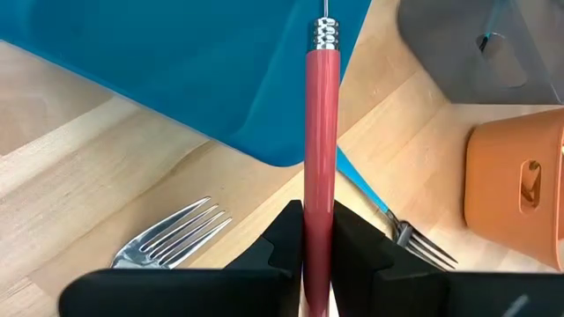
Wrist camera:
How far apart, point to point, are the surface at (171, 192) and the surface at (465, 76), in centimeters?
24 centimeters

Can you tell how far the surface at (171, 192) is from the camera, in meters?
0.15 meters

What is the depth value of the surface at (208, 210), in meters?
0.16 meters

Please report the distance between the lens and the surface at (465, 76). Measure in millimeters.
236 millimeters

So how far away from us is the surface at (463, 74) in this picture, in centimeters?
24 centimeters

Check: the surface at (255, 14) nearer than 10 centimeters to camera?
No

